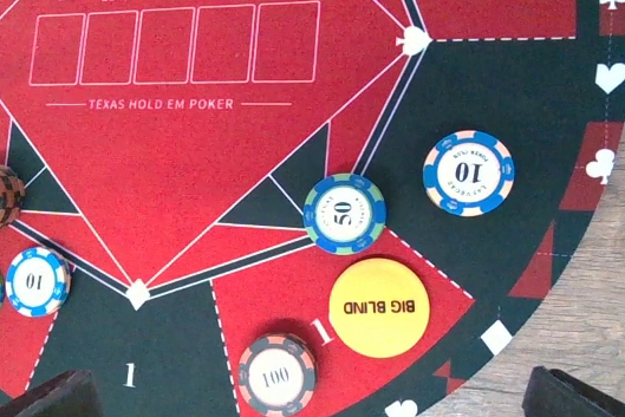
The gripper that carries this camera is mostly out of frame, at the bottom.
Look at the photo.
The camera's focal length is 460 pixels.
Vertical offset of the blue-edged chip at (469, 169) w.r.t. gripper axis, end-effector frame. A rough figure will do. Tell me briefly.
Estimate: 7 mm up.
Estimate the distance from the camera to the blue-edged chip at (469, 169). A rough figure will do. Tell me briefly.
Somewhere near 213 mm.
Tell me whether the blue-edged chip at (469, 169) is left or right of the end effector. Tell me briefly.
Right, judging by the image.
